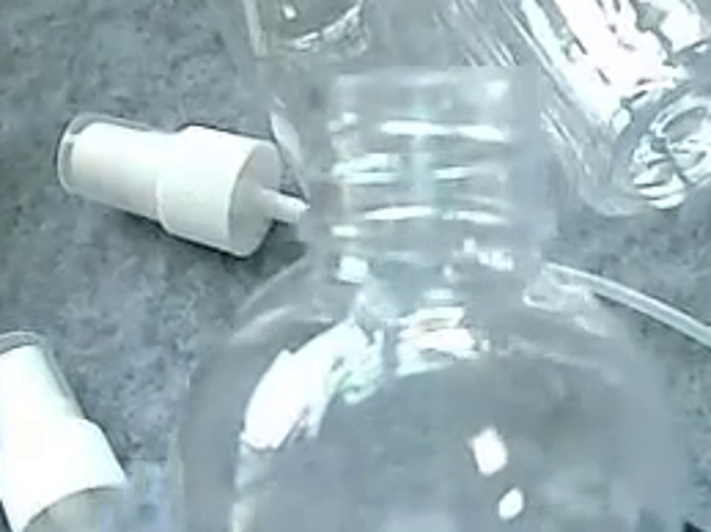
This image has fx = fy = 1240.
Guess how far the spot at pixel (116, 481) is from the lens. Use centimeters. 21.6 centimeters
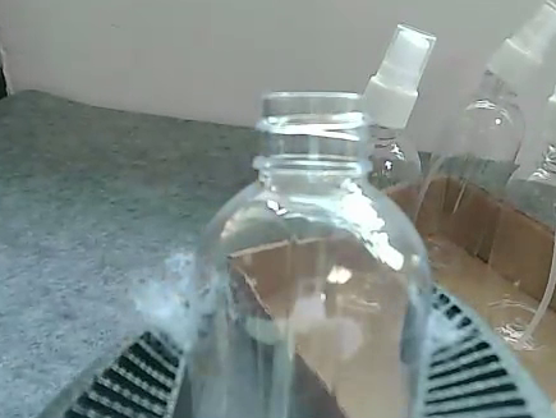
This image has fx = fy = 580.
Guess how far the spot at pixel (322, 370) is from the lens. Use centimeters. 10.2 centimeters
